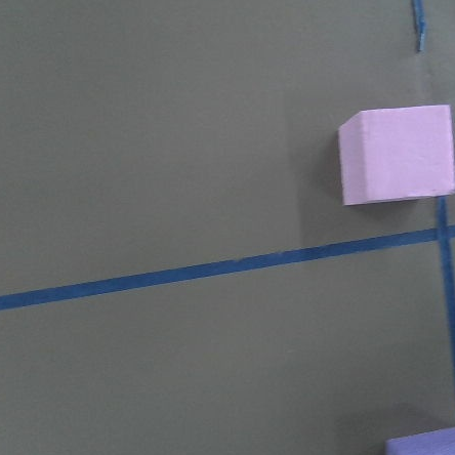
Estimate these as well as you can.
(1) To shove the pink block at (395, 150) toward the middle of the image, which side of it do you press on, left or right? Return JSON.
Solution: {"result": "right"}
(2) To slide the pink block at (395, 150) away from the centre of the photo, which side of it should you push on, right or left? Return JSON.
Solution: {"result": "left"}
